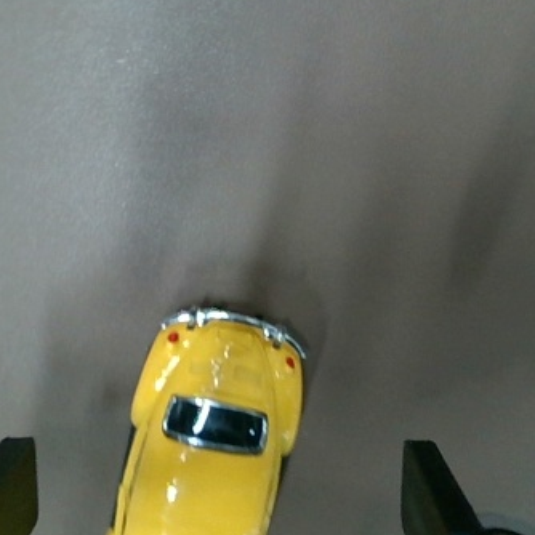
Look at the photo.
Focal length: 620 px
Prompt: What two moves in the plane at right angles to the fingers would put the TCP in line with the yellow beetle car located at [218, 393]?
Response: Shift it 0.0 inches left and 0.8 inches up.

